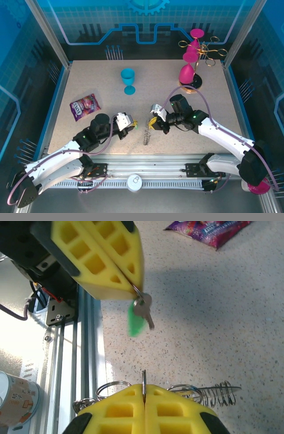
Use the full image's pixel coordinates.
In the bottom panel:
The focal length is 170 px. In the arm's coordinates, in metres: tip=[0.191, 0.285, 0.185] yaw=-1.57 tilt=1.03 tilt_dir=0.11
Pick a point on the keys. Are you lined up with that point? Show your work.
Keys: pixel (138, 314)
Going straight down, the gripper lands at: (169, 420)
Offset right in the picture ≈ -0.005 m
Offset up in the picture ≈ 0.058 m
Picture right, in the arm's axes = (cos(yaw), sin(yaw)) = (cos(-1.57), sin(-1.57)) = (0.001, -1.000)
Picture up, in the arm's axes = (-sin(yaw), cos(yaw)) = (1.000, 0.001)
Move = offset right × picture right + offset up × picture up = -0.005 × (0.001, -1.000) + 0.058 × (1.000, 0.001) = (0.058, 0.005) m
Goal = tip + move = (0.191, 0.285) + (0.058, 0.005) = (0.249, 0.290) m
Length of the move = √(0.058² + 0.005²) = 0.058 m
Lined up (within 0.02 m)? 0.058 ≥ 0.02, so no
